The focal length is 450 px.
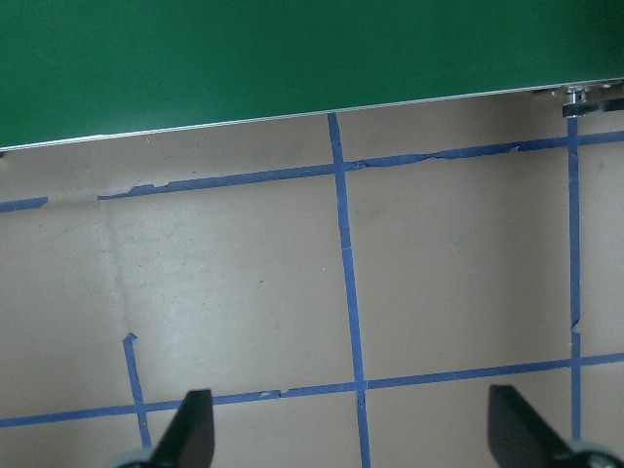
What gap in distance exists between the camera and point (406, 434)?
0.51 metres

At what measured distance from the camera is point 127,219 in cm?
47.0

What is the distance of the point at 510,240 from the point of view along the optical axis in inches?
18.69

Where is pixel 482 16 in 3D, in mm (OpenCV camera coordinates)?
(137, -179, 370)

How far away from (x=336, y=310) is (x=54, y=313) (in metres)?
0.30

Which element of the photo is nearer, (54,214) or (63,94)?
(63,94)

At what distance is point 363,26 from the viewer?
36.9 centimetres

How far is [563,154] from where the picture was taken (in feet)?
1.51

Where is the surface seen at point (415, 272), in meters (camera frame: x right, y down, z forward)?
(0.106, 0.042, 0.480)

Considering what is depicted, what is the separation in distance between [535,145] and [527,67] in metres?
0.11

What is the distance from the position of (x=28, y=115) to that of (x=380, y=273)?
35.4 cm

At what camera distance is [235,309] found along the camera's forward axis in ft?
1.59

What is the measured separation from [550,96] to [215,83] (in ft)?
1.07

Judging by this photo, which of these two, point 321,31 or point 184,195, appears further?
point 184,195

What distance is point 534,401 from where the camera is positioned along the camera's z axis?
0.50 m

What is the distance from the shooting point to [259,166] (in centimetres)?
46.1

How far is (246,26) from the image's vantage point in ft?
1.20

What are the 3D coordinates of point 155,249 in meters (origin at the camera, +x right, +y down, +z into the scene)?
(-0.169, 0.017, 0.475)

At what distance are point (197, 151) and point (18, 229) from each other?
0.681 ft

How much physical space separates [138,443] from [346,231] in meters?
0.34

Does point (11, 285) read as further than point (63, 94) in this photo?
Yes
